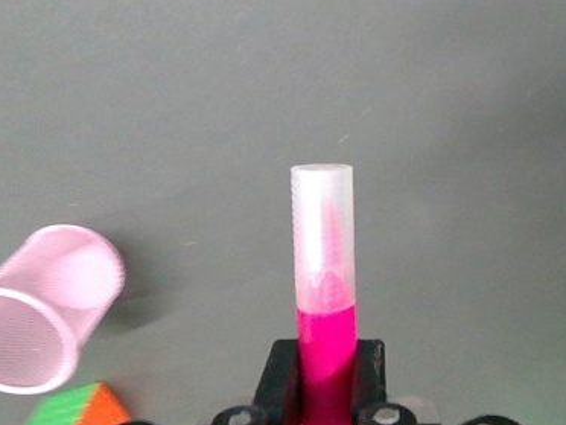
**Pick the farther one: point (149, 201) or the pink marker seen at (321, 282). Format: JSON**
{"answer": "point (149, 201)"}

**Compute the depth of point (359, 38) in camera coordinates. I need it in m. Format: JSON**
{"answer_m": 0.401}

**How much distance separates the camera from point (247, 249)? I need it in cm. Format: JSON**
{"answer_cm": 49.3}

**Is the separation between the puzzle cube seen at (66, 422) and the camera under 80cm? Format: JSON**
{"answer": true}

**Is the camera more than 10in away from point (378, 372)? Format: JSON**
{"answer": false}

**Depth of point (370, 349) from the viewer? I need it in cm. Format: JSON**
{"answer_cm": 15.3}

